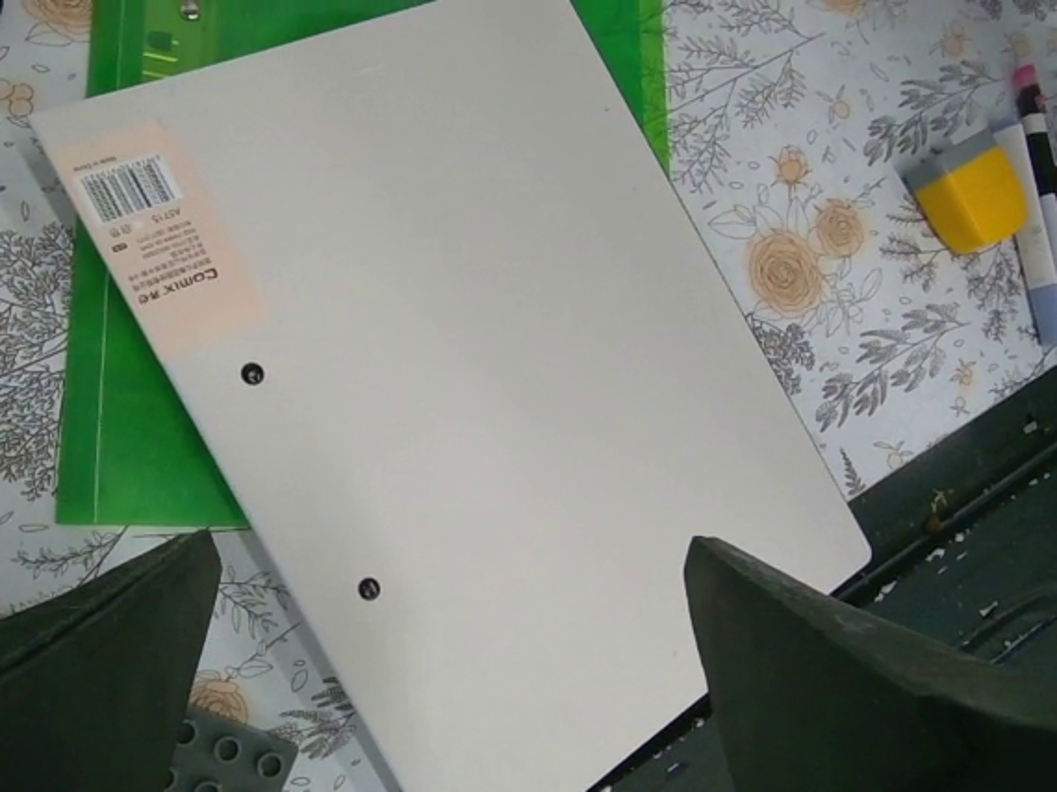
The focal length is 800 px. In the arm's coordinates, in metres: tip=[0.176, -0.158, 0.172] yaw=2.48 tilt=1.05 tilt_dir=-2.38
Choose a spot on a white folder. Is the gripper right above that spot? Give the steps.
White folder: pixel (481, 390)
Spot straight below the gripper: (351, 567)
Error right in the image ≈ 0.049 m
Error up in the image ≈ 0.069 m
Image right, in the arm's axes = (cos(yaw), sin(yaw)) = (cos(2.48), sin(2.48)) = (-0.789, 0.614)
Image up, in the arm's axes = (-sin(yaw), cos(yaw)) = (-0.614, -0.789)
Move = error right × image right + error up × image up = 0.049 × (-0.789, 0.614) + 0.069 × (-0.614, -0.789) = (-0.081, -0.024) m
Goal = tip + move = (0.176, -0.158) + (-0.081, -0.024) = (0.095, -0.182) m
Length of the move = √((-0.081)² + (-0.024)²) = 0.084 m
Lined up (within 0.02 m)? 0.084 ≥ 0.02, so no
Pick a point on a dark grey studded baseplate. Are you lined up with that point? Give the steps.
Dark grey studded baseplate: pixel (229, 768)
Spot straight below the gripper: (351, 567)
Error right in the image ≈ -0.039 m
Error up in the image ≈ -0.071 m
Image right, in the arm's axes = (cos(yaw), sin(yaw)) = (cos(2.48), sin(2.48)) = (-0.789, 0.614)
Image up, in the arm's axes = (-sin(yaw), cos(yaw)) = (-0.614, -0.789)
Move = error right × image right + error up × image up = -0.039 × (-0.789, 0.614) + (-0.071) × (-0.614, -0.789) = (0.074, 0.032) m
Goal = tip + move = (0.176, -0.158) + (0.074, 0.032) = (0.250, -0.126) m
Length of the move = √(0.074² + 0.032²) = 0.081 m
Lined up (within 0.02 m)? 0.081 ≥ 0.02, so no
